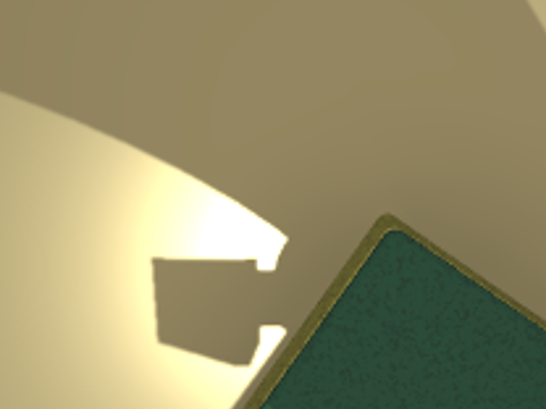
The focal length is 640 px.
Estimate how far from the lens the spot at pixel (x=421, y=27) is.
6.3 inches
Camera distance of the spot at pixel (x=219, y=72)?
6.5 inches
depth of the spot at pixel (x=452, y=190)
6.4 inches
